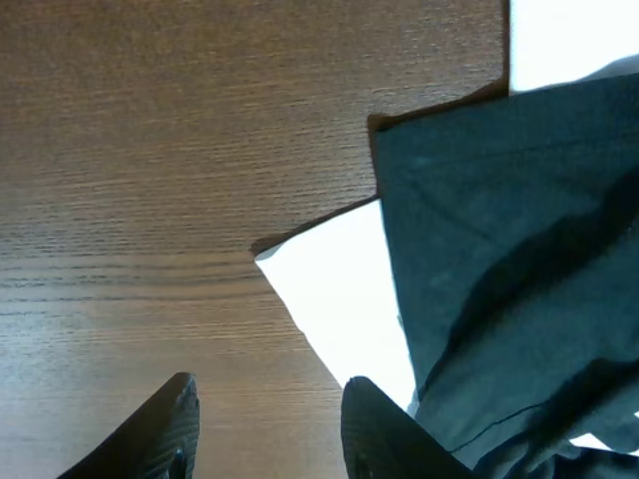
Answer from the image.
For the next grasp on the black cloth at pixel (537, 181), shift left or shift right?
I'm going with right.

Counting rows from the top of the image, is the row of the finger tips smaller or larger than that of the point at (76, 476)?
The row number is smaller for the finger tips.

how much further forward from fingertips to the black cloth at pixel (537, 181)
Approximately 10.4 centimetres.

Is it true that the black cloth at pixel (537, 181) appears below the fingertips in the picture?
No.

